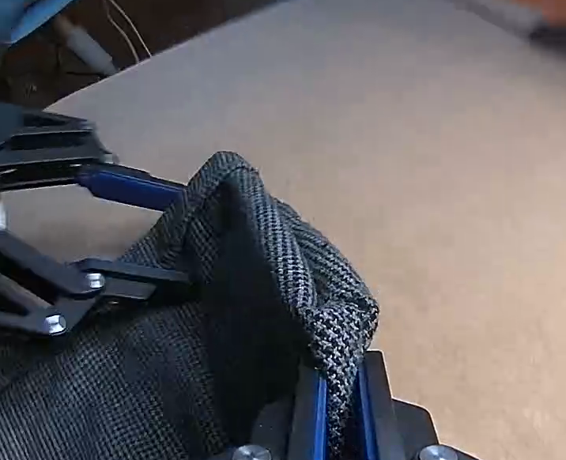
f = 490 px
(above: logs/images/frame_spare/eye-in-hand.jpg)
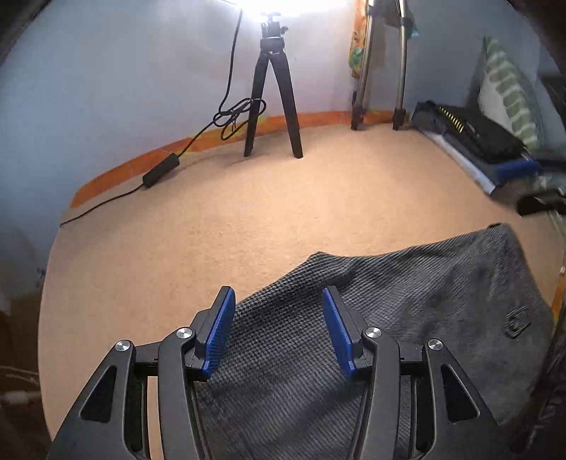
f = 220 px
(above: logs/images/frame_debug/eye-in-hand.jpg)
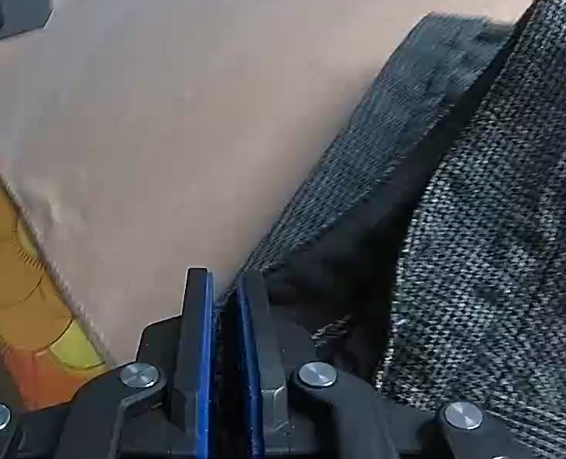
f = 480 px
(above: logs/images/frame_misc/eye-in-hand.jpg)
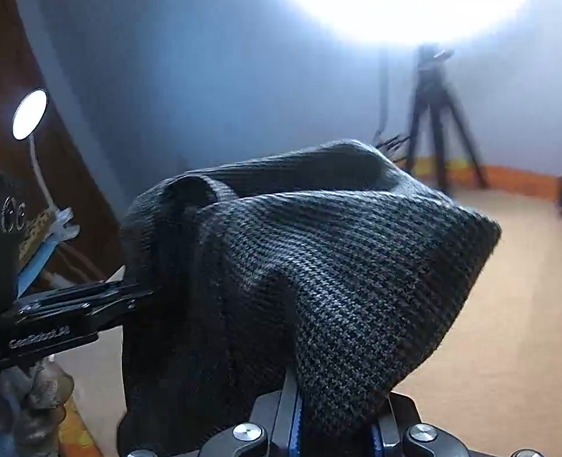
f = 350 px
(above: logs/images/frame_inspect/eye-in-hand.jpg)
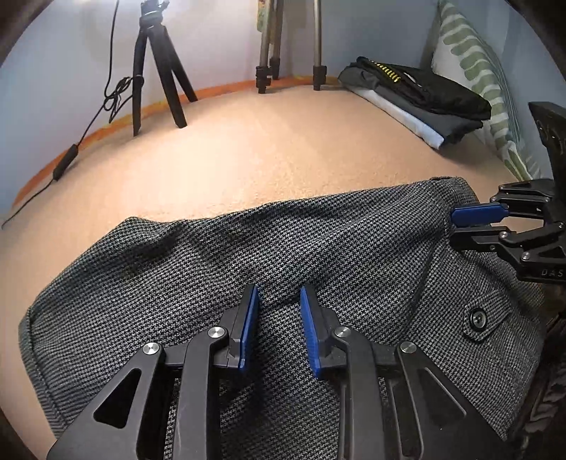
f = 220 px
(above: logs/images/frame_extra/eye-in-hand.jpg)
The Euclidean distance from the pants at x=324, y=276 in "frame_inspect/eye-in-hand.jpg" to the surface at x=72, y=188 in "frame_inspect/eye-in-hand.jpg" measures one hundred seventy-three centimetres.
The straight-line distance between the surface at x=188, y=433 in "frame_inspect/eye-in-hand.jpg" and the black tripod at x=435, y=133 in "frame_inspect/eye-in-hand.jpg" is thirty-seven centimetres.
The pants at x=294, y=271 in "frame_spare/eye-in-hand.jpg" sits fourteen centimetres from the camera.
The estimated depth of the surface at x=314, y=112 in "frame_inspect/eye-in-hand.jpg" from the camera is sixty-four centimetres.
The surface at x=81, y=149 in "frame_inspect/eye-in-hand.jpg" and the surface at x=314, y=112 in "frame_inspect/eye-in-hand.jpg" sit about one hundred thirty-five centimetres from each other.
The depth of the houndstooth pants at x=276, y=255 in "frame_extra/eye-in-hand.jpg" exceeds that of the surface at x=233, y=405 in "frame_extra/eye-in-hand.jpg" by five centimetres.
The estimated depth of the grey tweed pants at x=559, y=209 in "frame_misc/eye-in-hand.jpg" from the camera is thirteen centimetres.
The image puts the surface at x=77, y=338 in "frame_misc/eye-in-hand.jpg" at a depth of eighteen centimetres.
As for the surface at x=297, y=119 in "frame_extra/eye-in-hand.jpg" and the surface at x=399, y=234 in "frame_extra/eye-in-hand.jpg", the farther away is the surface at x=297, y=119 in "frame_extra/eye-in-hand.jpg".
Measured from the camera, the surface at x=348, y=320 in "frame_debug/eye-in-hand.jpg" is nine centimetres away.
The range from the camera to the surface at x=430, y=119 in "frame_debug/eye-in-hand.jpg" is thirty-three centimetres.
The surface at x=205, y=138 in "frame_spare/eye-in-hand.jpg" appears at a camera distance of thirty-three centimetres.
